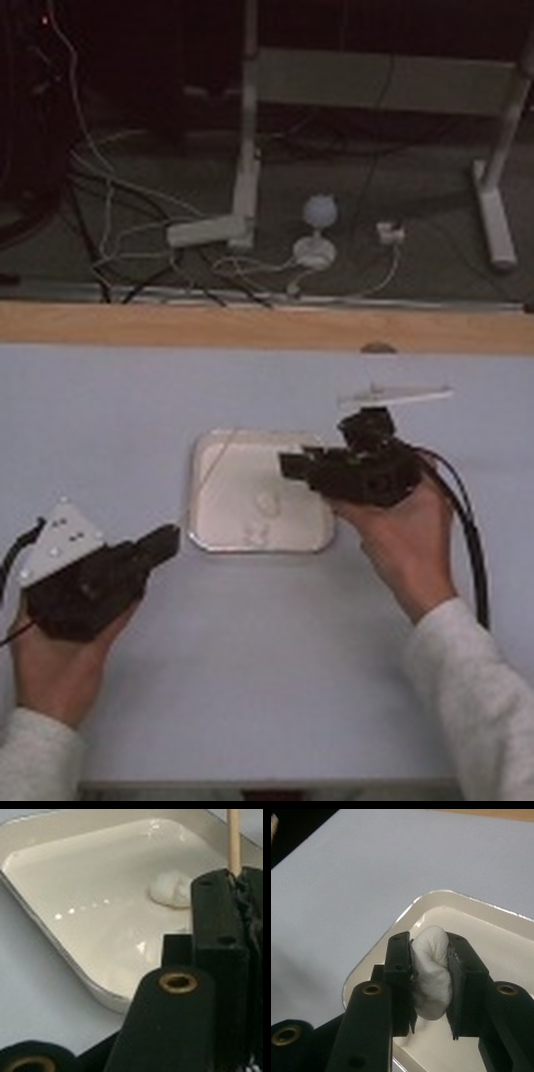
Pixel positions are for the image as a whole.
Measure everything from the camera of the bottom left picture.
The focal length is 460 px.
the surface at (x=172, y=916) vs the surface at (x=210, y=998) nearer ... The surface at (x=210, y=998)
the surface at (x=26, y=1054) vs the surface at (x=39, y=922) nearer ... The surface at (x=26, y=1054)
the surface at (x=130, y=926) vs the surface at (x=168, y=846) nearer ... The surface at (x=130, y=926)
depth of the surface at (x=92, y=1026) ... 203 millimeters
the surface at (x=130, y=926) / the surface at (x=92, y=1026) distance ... 63 millimeters
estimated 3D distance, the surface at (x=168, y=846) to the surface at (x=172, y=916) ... 69 millimeters
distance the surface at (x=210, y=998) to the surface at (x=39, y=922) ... 161 millimeters
